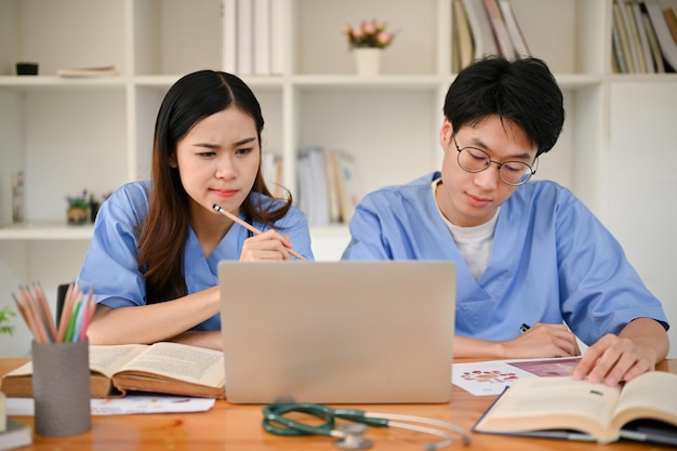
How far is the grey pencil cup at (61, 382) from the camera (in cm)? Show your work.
Opposite edges: (60, 343), (63, 436)
True size ≈ 12.4 cm
Apparent size = √((63 - 60)² + (436 - 343)²) = 93 px
Focal length ≈ 790 px
Distance = focal length · true size / apparent size = 790 · 12.4 / 93 = 105.3 cm
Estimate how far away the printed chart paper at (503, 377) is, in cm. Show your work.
Opposite edges: (451, 380), (571, 372)
True size ≈ 21.0 cm
Apparent size = √((571 - 451)² + (380 - 372)²) = 120 px
Distance = focal length · true size / apparent size = 790 · 21.0 / 120 = 138.2 cm
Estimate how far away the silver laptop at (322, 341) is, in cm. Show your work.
Opposite edges: (222, 332), (453, 332)
True size ≈ 32.4 cm
Apparent size = 453 - 222 = 231 px
Distance = focal length · true size / apparent size = 790 · 32.4 / 231 = 110.8 cm
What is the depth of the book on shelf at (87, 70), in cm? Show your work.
Opposite edges: (57, 73), (115, 69)
True size ≈ 20.5 cm
Apparent size = √((115 - 57)² + (73 - 69)²) = 58 px
Distance = focal length · true size / apparent size = 790 · 20.5 / 58 = 279.2 cm
